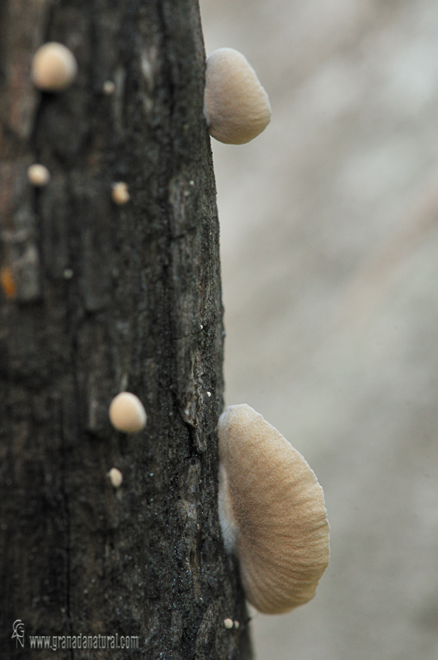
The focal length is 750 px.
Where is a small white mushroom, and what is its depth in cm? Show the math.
Location: (270, 511)
Edges: (242, 404), (294, 605)
Span in the image = √((294 - 242)² + (605 - 404)²) = 208 px
True span ≈ 1.5 cm
Distance = focal length × true span / span in the image = 750 × 1.5 / 208 = 5.4 cm
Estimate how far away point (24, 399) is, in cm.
4.4
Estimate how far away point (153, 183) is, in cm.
4.6
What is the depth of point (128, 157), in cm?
4.4
